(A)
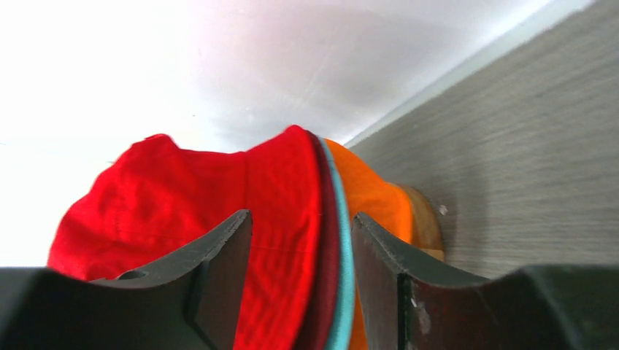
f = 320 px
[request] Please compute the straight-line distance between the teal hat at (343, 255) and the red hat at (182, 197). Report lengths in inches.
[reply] about 4.0 inches
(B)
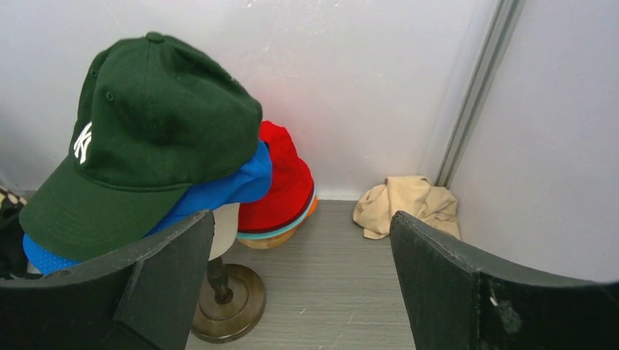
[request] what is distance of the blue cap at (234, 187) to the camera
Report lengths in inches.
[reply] about 12.9 inches
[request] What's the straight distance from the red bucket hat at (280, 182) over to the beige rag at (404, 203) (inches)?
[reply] about 11.6 inches
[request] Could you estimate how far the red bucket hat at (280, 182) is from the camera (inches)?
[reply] about 23.6 inches
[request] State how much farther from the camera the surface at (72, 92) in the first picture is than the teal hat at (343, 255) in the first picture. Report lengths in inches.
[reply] about 11.4 inches
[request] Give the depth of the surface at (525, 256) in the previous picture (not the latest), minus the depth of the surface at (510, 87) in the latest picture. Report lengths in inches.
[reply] -14.8 inches
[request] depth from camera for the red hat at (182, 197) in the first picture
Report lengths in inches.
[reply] about 7.4 inches
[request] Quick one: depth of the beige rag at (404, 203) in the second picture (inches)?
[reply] about 27.9 inches
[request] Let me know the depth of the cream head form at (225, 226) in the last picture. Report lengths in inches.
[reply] about 16.7 inches
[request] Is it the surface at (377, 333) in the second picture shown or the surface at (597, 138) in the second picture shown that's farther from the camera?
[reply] the surface at (377, 333) in the second picture shown
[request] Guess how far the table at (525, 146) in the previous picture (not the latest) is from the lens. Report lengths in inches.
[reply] about 7.4 inches
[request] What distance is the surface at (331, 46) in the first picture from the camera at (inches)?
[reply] about 11.2 inches
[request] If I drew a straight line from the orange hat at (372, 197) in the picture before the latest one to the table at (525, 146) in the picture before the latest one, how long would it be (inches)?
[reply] about 3.8 inches
